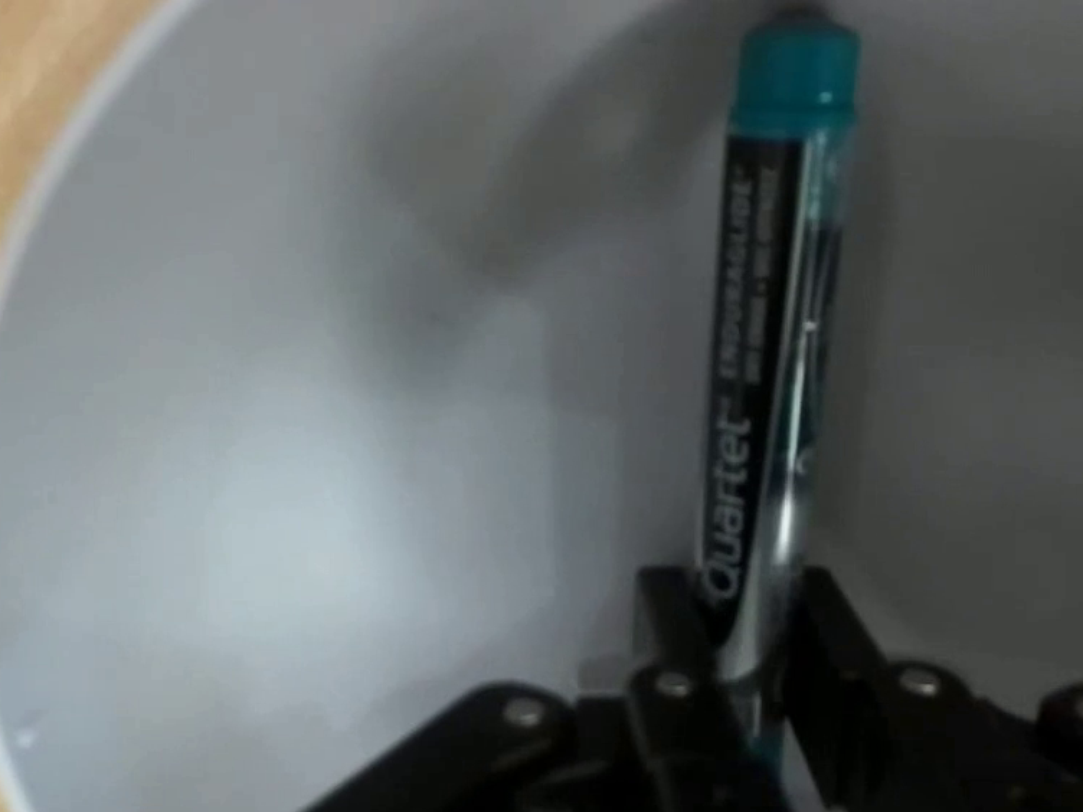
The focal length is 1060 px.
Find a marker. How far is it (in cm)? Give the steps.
Location: (797, 74)
Endpoints: (710, 374), (820, 387)
Apparent size = sqrt((820 - 710)**2 + (387 - 374)**2) = 111 px
Real size ~ 1.4 cm
Distance = focal length * real size / apparent size = 1060 * 1.4 / 111 = 13.4 cm
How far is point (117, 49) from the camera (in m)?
0.143
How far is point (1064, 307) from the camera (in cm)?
14.8
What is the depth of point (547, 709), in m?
0.121
